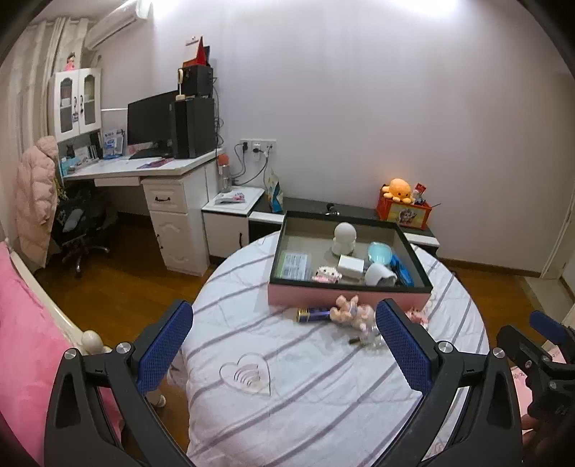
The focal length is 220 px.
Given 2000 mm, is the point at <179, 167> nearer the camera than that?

yes

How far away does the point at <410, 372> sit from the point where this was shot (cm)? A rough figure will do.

The depth is 6 cm.

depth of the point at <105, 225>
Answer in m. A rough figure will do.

Approximately 1.79 m.

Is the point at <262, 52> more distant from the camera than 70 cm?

yes

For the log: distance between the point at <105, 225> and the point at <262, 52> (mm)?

Best guess: 2158 mm.

